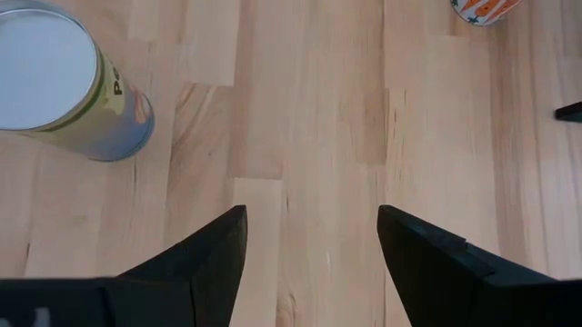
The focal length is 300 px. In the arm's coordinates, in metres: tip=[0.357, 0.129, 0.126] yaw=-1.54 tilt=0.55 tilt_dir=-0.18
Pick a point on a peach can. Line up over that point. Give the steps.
Peach can: at (67, 82)
Where the gripper would land: (281, 217)
Error right in the image ≈ -0.116 m
Error up in the image ≈ 0.065 m
Image right, in the arm's axes = (cos(yaw), sin(yaw)) = (cos(-1.54), sin(-1.54)) = (0.031, -1.000)
Image up, in the arm's axes = (-sin(yaw), cos(yaw)) = (1.000, 0.031)
Move = error right * image right + error up * image up = -0.116 * (0.031, -1.000) + 0.065 * (1.000, 0.031) = (0.061, 0.118) m
Target = tip + move = (0.357, 0.129) + (0.061, 0.118) = (0.418, 0.247) m
Distance to move = sqrt(0.061^2 + 0.118^2) = 0.133 m
Lined up before the move (within 0.02 m)? 0.133 >= 0.02, so no
